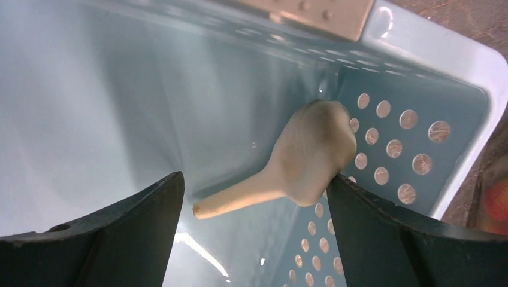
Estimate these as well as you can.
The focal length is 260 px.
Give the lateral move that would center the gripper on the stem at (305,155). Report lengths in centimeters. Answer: 2.7 cm right
